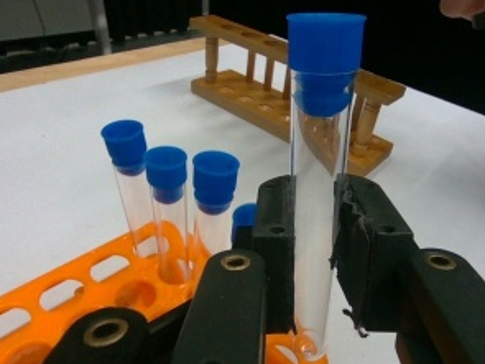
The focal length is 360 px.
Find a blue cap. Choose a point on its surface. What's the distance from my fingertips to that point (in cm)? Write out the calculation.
Where the fingertips would meet: pixel (313, 219), depth ~ 11.4 cm
Blue cap: pixel (165, 157), depth ~ 13.9 cm
Forward = object depth - fingertip depth = 13.9 - 11.4 = 2.5 cm
Right of the fingertips ~ -5.5 cm
Down from the fingertips ~ -2.2 cm
Distance = sqrt(forward**2 + right**2 + down**2) = sqrt(2.5**2 + (-5.5)**2 + (-2.2)**2) = 6.4 cm
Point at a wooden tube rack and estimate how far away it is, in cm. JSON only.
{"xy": [247, 98], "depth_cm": 41.6}
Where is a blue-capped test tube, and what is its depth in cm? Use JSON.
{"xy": [122, 132], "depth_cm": 14.5}
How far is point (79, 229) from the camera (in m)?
0.251
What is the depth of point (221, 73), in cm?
45.5
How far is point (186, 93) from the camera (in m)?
0.435
